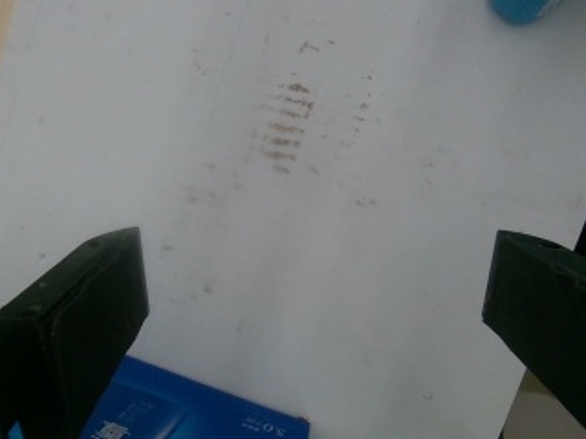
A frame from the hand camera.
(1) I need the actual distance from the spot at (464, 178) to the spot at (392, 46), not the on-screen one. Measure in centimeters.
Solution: 11.7cm
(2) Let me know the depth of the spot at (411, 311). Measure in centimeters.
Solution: 31.8cm
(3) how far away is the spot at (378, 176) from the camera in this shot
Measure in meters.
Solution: 0.317m
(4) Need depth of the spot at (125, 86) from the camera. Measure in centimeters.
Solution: 33.1cm
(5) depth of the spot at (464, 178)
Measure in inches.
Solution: 12.3in
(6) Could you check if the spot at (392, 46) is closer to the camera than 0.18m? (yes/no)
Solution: no
